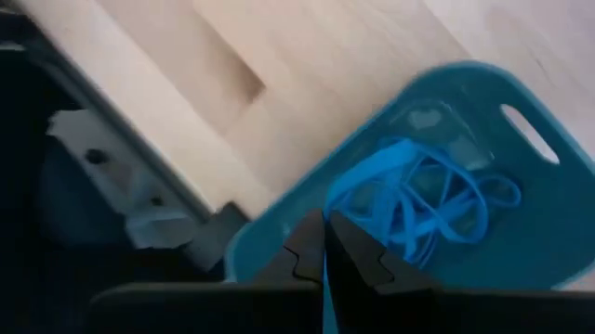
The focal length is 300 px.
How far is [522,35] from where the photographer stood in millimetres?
154

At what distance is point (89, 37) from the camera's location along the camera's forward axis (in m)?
0.207

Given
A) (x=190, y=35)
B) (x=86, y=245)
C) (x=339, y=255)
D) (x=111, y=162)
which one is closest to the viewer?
(x=339, y=255)

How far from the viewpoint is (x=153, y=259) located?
9.41 inches

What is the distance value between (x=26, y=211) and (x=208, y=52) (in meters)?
0.215

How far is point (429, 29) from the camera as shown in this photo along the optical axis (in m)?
0.163

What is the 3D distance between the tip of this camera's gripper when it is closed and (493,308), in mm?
74

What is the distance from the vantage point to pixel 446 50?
0.535 feet

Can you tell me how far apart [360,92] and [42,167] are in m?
0.255

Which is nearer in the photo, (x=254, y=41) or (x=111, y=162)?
(x=254, y=41)

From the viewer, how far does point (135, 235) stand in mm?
238

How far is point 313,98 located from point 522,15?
0.115 metres

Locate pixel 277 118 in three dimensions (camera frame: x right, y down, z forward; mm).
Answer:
(-13, -32, 192)

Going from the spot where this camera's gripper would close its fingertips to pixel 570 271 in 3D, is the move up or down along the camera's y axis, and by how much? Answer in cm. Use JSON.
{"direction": "down", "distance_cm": 2.3}

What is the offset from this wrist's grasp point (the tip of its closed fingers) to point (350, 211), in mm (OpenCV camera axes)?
(21, 8, 79)

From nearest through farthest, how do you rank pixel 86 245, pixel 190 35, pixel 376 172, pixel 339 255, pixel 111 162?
pixel 339 255
pixel 376 172
pixel 190 35
pixel 111 162
pixel 86 245

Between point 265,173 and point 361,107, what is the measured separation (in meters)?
0.075

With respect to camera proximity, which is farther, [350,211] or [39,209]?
[39,209]

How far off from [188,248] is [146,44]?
145 mm

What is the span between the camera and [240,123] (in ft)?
0.651

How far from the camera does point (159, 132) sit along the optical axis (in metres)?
0.212

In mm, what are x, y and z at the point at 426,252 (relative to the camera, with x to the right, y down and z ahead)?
(76, 50, 179)

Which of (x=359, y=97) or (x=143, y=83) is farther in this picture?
(x=143, y=83)

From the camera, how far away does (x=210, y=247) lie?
216mm

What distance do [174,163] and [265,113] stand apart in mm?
78

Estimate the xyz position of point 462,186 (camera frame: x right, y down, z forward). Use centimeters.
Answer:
(9.2, 1.0, 17.0)

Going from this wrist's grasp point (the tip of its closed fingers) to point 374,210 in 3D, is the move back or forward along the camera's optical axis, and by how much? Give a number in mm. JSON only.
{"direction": "forward", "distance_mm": 71}
